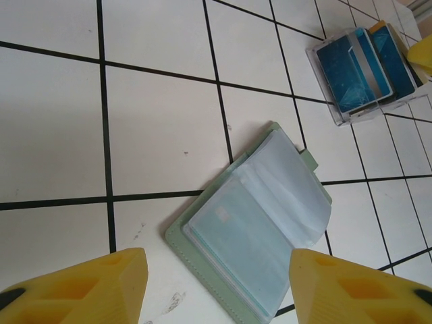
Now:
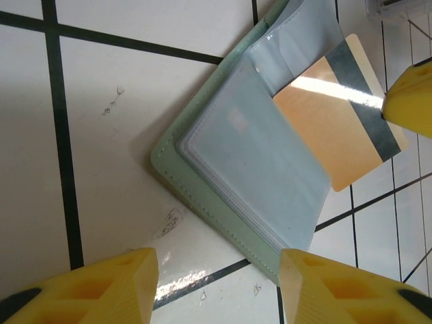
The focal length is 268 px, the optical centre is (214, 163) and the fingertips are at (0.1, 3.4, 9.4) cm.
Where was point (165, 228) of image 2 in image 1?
[171, 306]
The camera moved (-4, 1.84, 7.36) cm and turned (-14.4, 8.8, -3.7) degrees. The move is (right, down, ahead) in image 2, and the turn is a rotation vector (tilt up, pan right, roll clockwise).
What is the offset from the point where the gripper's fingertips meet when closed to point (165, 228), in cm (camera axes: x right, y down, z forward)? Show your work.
Same point in image 1: (171, 306)
Lens distortion: small
Corrected for the turn = (171, 306) rotated by (14.4, -8.8, 3.7) degrees = (127, 228)
Shift in x = 127 − 165 = -38 px
Pixels from centre = 127 − 214 = -87 px
Depth = (focal length × move right − pixels from centre × move ahead) ÷ shift = (268 × (-4) − (-87) × 7.36) ÷ (-38) = (-1072 − (-640.32)) ÷ (-38) = -431.68 ÷ (-38) = 11.4 cm
Right of the camera = (x − centre x) × depth ÷ focal length = (165 − 214) × 11.4 ÷ 268 = -2.1 cm
Down from the camera = (y − centre y) × depth ÷ focal length = (228 − 163) × 11.4 ÷ 268 = 2.8 cm
From the fingertips = (right, down, depth) − fingertips = (-2.1, 2.8, 11.4) − (0.1, 3.4, 9.4) = (-2.2, -0.6, 2.0) cm
If I closed now, would that point be between the fingertips? no
